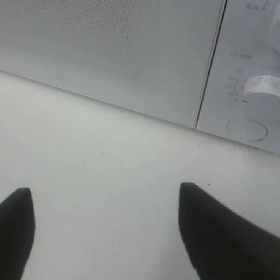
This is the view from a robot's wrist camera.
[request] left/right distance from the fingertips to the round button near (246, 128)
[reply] Right by 0.140 m.
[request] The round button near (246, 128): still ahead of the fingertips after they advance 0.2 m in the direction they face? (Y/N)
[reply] N.
